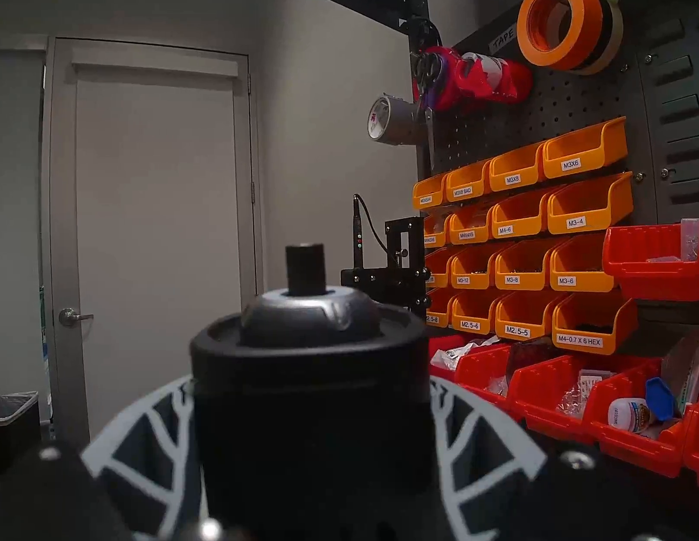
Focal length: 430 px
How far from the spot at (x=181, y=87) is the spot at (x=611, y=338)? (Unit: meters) About 2.367 m.
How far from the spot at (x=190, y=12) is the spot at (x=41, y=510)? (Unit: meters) About 2.723 m.
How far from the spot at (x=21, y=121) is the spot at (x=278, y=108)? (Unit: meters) About 1.314 m.
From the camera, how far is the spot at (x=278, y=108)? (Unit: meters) About 2.070 m.
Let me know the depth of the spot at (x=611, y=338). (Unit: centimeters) About 49.9 cm.
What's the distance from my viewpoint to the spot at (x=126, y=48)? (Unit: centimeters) About 202.0 cm.
